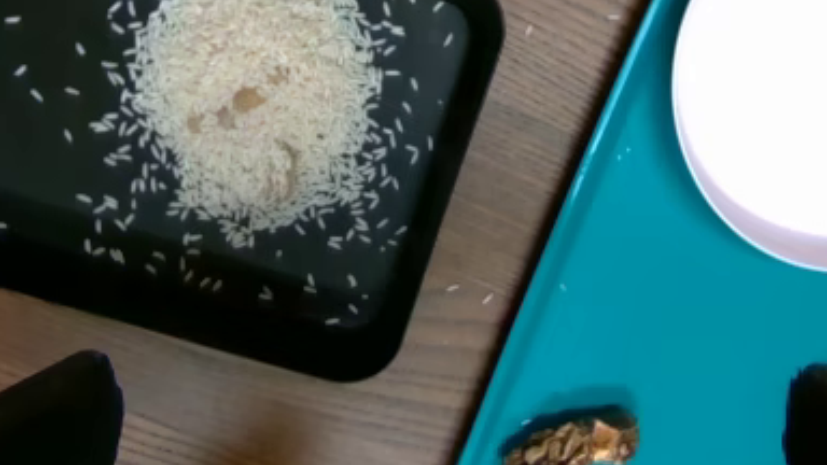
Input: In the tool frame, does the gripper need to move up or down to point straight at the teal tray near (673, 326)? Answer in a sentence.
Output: To aim directly at the teal tray near (673, 326), the end effector must shift, in its own frame, down.
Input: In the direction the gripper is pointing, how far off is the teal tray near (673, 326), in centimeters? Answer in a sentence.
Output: In the gripper's forward direction, the gap from the tips to the teal tray measures 20.9 cm.
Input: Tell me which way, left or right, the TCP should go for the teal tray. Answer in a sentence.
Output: From the hand's current position, the teal tray is to the right.
